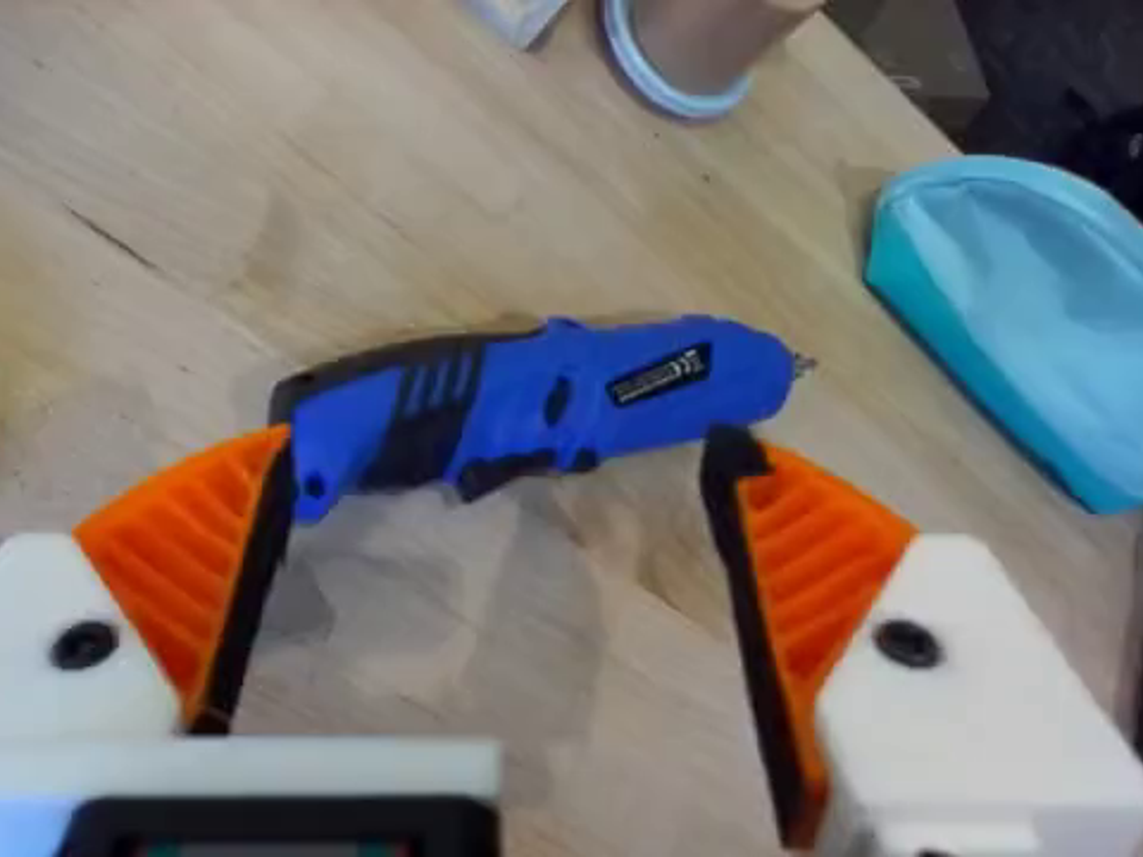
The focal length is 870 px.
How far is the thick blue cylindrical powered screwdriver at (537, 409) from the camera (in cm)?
28.4
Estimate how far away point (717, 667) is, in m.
0.339
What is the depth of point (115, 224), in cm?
26.7
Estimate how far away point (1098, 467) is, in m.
0.430
